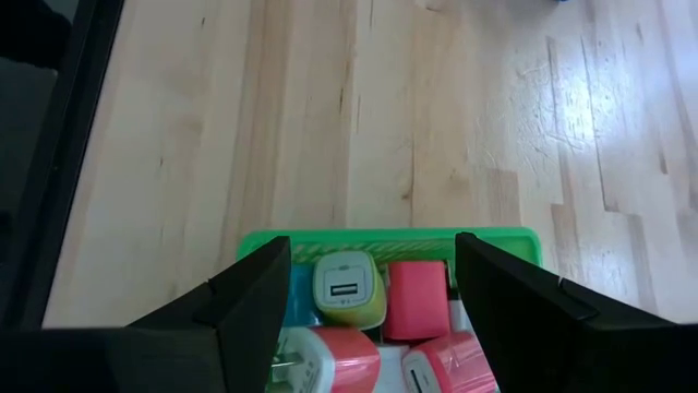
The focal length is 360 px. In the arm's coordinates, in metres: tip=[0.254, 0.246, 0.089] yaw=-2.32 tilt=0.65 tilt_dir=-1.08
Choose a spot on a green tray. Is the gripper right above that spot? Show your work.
Green tray: at (381, 236)
Spot straight below the gripper: (340, 263)
Error right in the picture: about 0.018 m
Error up in the picture: about 0.013 m
Picture right, in the arm's axes = (cos(yaw), sin(yaw)) = (cos(-2.32), sin(-2.32)) = (-0.681, -0.732)
Picture up, in the arm's axes = (-sin(yaw), cos(yaw)) = (0.732, -0.681)
Move = error right * picture right + error up * picture up = 0.018 * (-0.681, -0.732) + 0.013 * (0.732, -0.681) = (-0.003, -0.022) m
Goal = tip + move = (0.254, 0.246) + (-0.003, -0.022) = (0.251, 0.224) m
Distance to move = sqrt((-0.003)^2 + (-0.022)^2) = 0.022 m
Lined up (within 0.02 m)? 0.022 >= 0.02, so no
